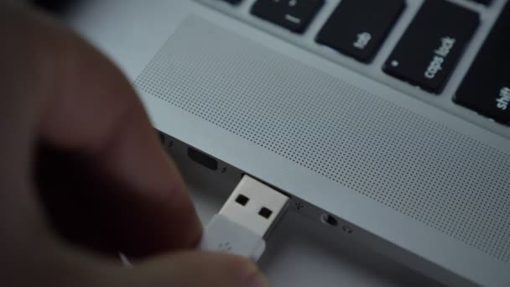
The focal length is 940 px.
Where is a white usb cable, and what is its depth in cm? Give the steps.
Pixel: (241, 221)
Opposite edges: (126, 266), (285, 195)
Apparent size = √((285 − 126)² + (266 − 195)²) = 174 px
Actual size ≈ 3.9 cm
Distance from the camera = focal length × actual size / apparent size = 940 × 3.9 / 174 = 21.1 cm
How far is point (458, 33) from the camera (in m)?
0.244
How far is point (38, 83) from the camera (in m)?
0.137
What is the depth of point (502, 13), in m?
0.249
